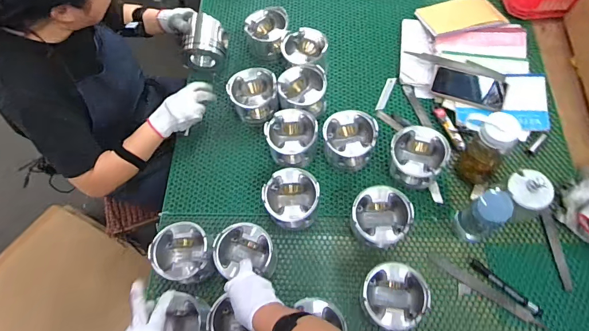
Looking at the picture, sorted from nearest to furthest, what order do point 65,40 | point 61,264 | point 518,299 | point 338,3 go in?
point 518,299
point 65,40
point 338,3
point 61,264

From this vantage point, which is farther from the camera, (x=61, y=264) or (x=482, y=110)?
(x=61, y=264)

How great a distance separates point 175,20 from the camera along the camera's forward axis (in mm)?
942

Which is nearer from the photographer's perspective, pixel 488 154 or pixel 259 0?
pixel 488 154

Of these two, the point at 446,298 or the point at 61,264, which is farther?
the point at 61,264

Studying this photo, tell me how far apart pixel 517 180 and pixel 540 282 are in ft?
0.69

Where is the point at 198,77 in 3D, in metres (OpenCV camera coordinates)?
(-0.255, -0.235, 0.982)

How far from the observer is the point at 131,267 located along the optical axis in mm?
1357

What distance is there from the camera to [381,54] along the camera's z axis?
1.00 metres

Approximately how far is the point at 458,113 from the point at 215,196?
1.976 feet

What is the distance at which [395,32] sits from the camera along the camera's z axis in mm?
1019

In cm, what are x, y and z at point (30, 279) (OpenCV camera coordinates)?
(-90.8, 39.0, 127.0)

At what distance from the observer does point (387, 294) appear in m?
0.70

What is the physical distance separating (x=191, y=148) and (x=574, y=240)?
2.823 feet

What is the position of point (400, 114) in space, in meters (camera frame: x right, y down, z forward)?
(0.263, -0.125, 0.914)

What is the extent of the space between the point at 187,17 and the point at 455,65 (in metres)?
0.69

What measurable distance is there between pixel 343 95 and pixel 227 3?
0.49 meters

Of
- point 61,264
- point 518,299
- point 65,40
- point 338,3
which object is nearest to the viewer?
point 518,299

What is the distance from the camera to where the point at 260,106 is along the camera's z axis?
34.43 inches

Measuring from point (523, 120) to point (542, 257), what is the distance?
332 millimetres

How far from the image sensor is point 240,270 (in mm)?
686

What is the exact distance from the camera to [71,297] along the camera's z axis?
4.219ft

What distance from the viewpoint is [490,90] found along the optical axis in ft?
2.67
